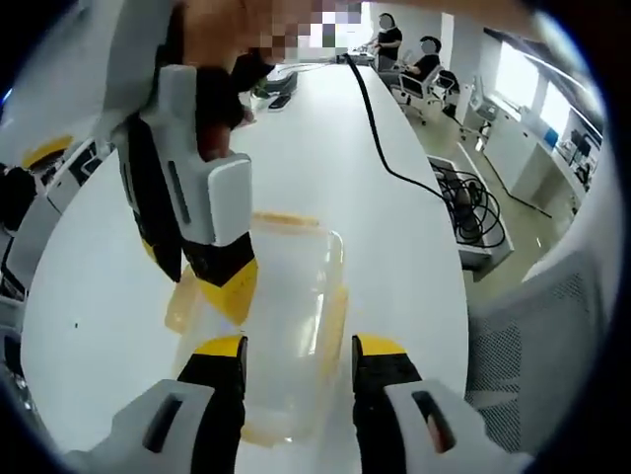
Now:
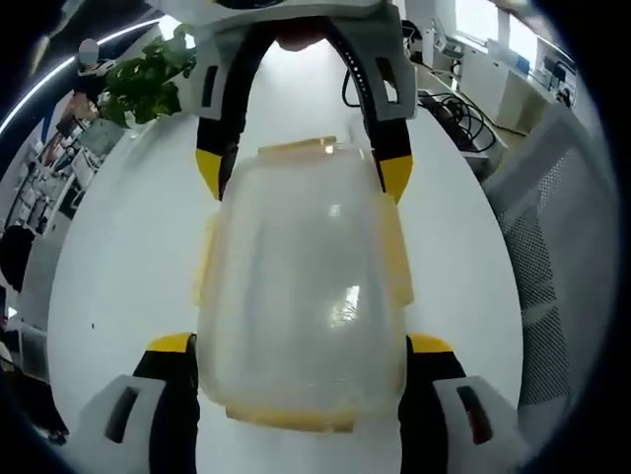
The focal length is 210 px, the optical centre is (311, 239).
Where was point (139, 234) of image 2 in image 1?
[132, 257]
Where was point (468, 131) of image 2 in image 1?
[481, 223]
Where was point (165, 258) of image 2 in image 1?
[151, 298]
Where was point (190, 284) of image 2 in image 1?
[171, 336]
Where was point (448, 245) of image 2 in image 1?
hidden
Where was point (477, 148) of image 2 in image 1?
[484, 244]
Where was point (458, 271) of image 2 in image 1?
hidden
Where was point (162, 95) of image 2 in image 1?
hidden
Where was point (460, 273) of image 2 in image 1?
hidden
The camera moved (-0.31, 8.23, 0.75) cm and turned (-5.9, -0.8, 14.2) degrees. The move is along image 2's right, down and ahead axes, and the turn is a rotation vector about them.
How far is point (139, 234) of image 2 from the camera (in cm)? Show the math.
Same point in image 1: (132, 257)
Lens distortion: too large to triangulate
Depth by eye ≈ 25.3 cm
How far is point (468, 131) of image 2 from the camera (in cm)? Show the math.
Same point in image 1: (481, 223)
Lens distortion: too large to triangulate
Depth by eye ≈ 33.2 cm
